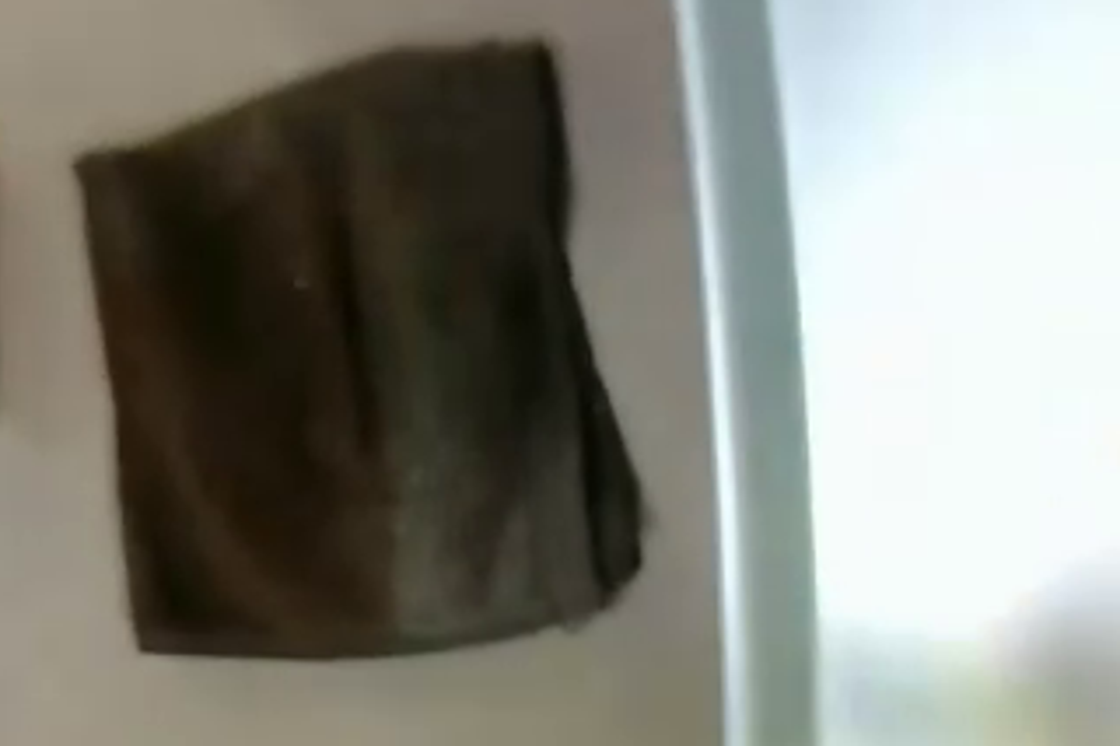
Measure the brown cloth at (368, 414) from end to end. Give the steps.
Actual size ≈ 16.3 cm
Opposite edges: (328, 77), (396, 650)
Size in pixels = sqrt((396 - 328)^2 + (650 - 77)^2) = 577 px
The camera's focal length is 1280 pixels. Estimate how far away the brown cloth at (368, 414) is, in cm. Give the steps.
Depth = focal length * actual size / size in pixels = 1280 * 16.3 / 577 = 36.2 cm
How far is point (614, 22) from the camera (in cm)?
32.0
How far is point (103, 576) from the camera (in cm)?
41.6
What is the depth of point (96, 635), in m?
0.42
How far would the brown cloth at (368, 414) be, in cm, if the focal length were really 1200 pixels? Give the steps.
Depth = focal length * actual size / size in pixels = 1200 * 16.3 / 577 = 33.9 cm
